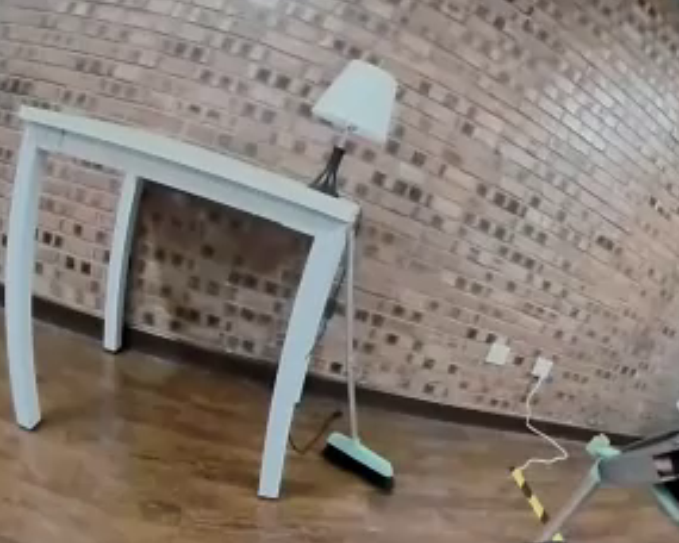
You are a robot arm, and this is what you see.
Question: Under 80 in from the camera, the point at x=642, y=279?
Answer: Yep

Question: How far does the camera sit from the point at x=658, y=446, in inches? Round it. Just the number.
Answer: 8

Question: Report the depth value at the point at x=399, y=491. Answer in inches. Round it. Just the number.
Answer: 38

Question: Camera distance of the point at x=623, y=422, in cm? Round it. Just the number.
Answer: 145

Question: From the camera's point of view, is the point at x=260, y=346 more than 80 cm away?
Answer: Yep

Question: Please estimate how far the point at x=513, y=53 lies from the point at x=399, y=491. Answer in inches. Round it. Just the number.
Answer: 62

